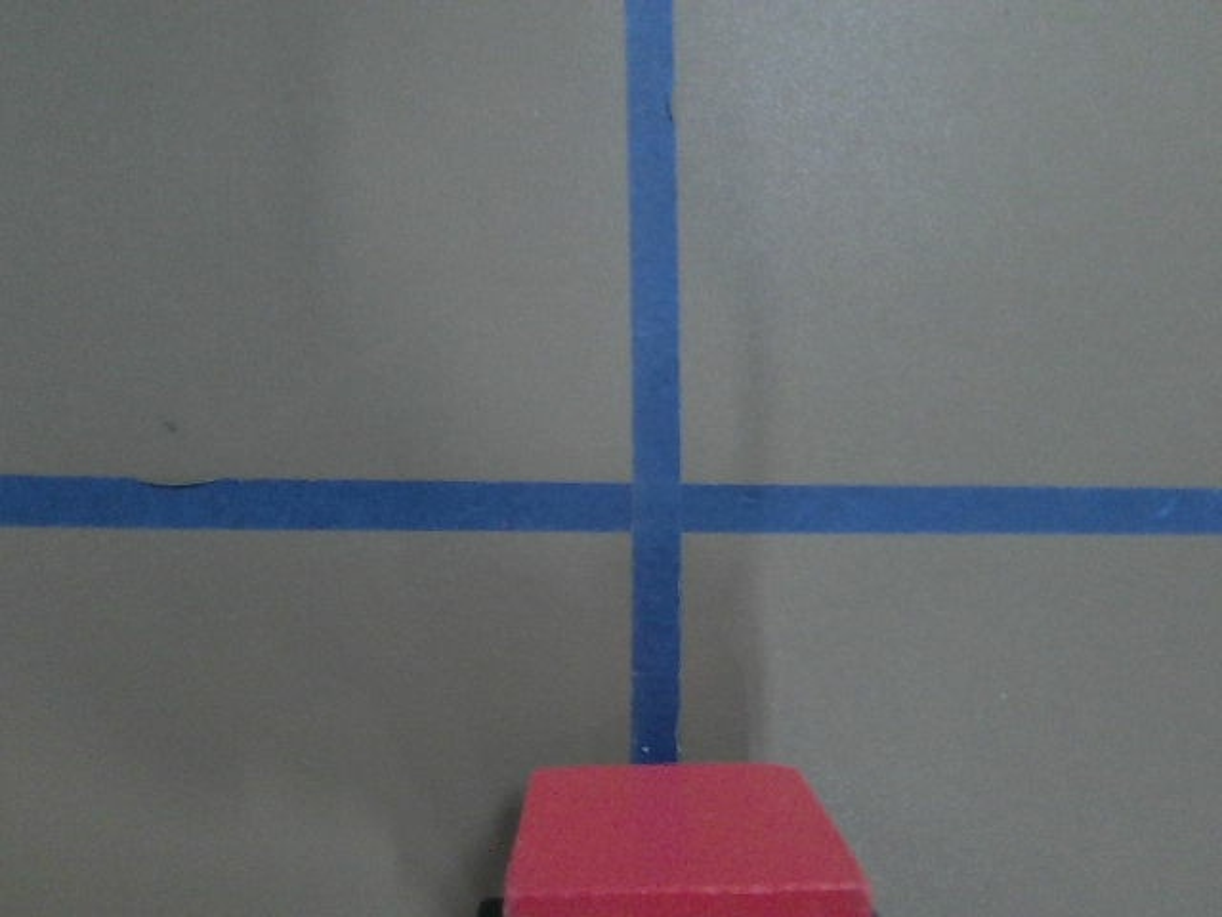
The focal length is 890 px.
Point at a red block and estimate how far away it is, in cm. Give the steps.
Location: (642, 839)
Edges: (516, 840), (844, 840)
Span in the image = 844 − 516 = 328 px
Physical span ≈ 5.0 cm
Distance from the camera = focal length × physical span / span in the image = 890 × 5.0 / 328 = 13.6 cm
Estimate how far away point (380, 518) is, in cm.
17.8
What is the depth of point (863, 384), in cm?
18.6
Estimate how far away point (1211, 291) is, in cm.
19.2
